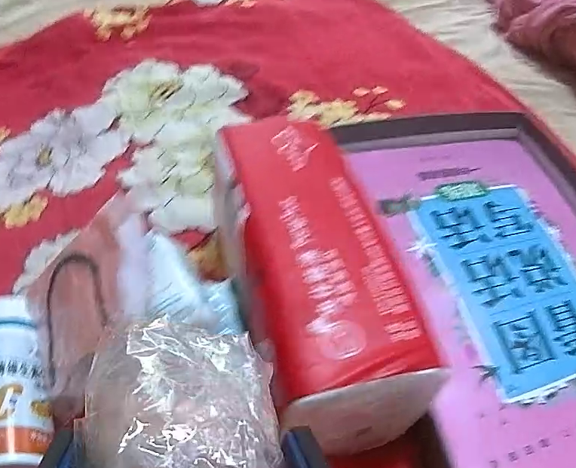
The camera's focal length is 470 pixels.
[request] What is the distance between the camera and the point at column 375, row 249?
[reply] 21.5 cm or so.
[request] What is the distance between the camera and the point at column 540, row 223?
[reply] 34.0 cm or so.
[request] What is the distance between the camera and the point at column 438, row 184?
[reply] 36.5 cm or so.
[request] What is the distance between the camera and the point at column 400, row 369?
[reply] 17.2 cm or so.
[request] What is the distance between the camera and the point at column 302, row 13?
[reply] 60.6 cm or so.
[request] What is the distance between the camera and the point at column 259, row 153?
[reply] 25.7 cm or so.
